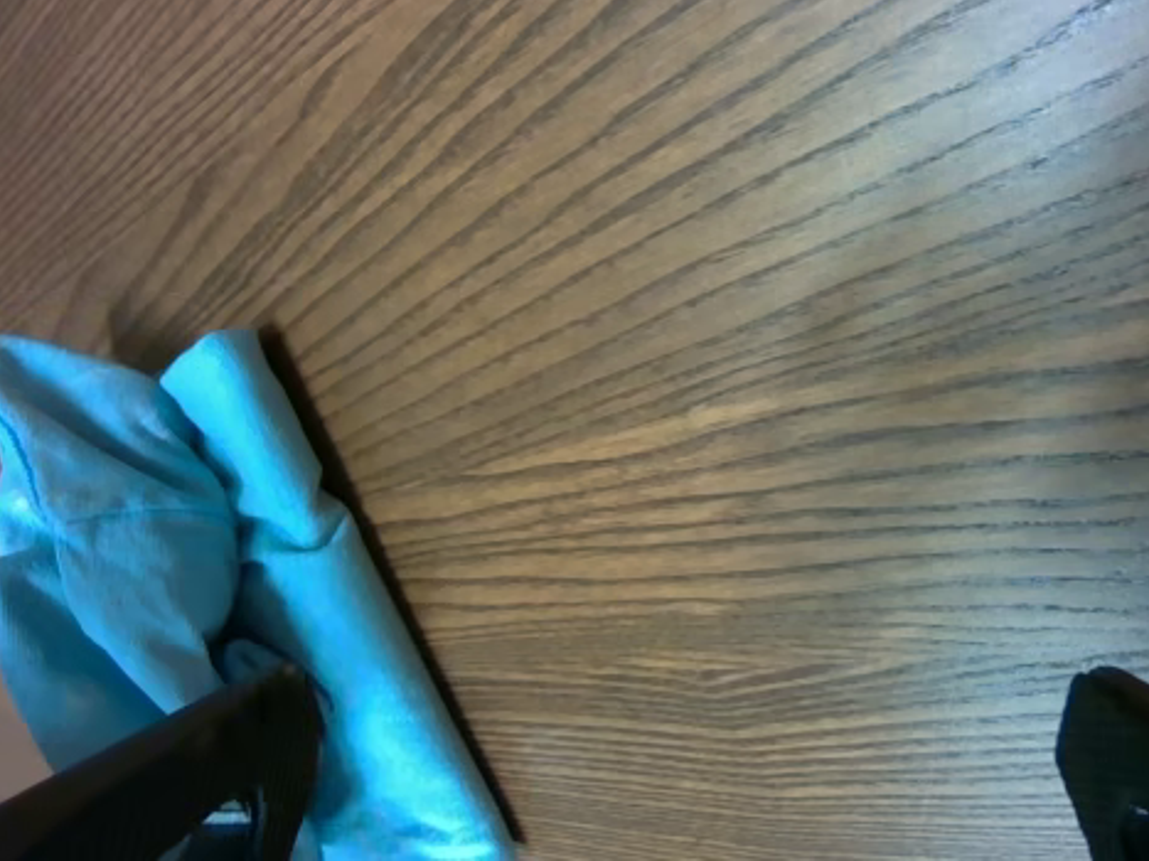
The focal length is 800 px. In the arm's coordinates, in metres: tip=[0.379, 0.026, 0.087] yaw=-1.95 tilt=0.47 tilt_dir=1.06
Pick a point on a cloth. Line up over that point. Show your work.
Cloth: at (180, 544)
Where the gripper would land: (891, 433)
Gap right in the picture ≈ -0.209 m
Gap up in the picture ≈ -0.063 m
Picture right, in the arm's axes = (cos(yaw), sin(yaw)) = (cos(-1.95), sin(-1.95)) = (-0.370, -0.929)
Picture up, in the arm's axes = (-sin(yaw), cos(yaw)) = (0.929, -0.370)
Move = gap right * picture right + gap up * picture up = -0.209 * (-0.370, -0.929) + (-0.063) * (0.929, -0.370) = (0.019, 0.217) m
New position = tip + move = (0.379, 0.026) + (0.019, 0.217) = (0.398, 0.243) m
Length of the move = sqrt(0.019^2 + 0.217^2) = 0.218 m
Lined up before moving (within 0.02 m)? 0.218 >= 0.02, so no
